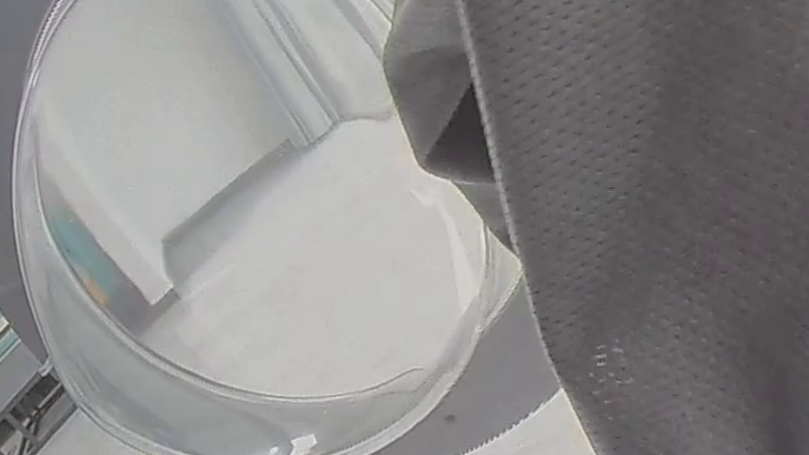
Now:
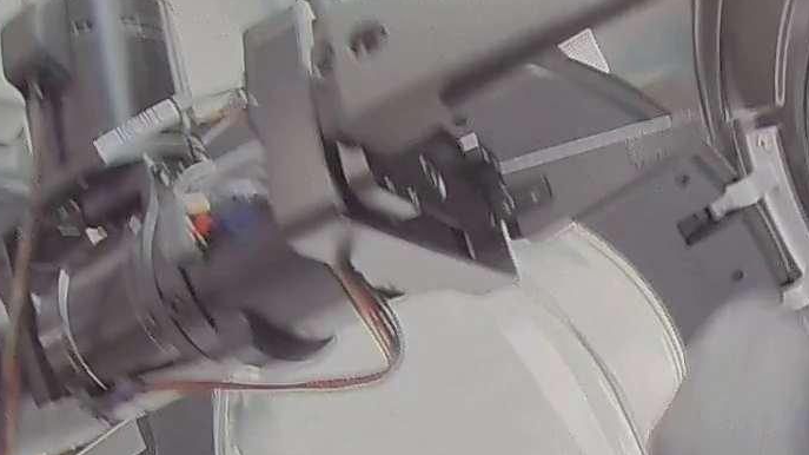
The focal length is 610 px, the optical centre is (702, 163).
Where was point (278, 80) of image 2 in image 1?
moved
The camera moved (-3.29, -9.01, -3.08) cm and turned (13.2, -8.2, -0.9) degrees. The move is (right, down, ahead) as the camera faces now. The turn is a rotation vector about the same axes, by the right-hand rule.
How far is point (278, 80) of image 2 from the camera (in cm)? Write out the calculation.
In image 1: it moved, so can't triangulate
Depth by eye ≈ 11.2 cm
